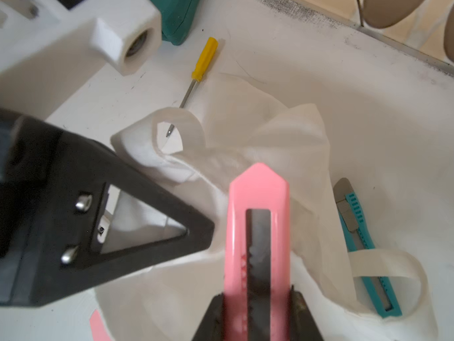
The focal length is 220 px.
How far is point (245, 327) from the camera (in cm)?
8.2
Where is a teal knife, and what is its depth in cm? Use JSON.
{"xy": [356, 224], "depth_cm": 27.1}
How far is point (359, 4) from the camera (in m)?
0.32
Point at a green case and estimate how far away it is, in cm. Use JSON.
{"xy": [177, 10], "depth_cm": 34.7}
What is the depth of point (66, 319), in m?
0.30
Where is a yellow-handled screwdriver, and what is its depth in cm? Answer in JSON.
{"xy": [202, 60], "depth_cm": 35.3}
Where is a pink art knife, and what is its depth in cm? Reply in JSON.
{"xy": [258, 200], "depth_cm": 9.0}
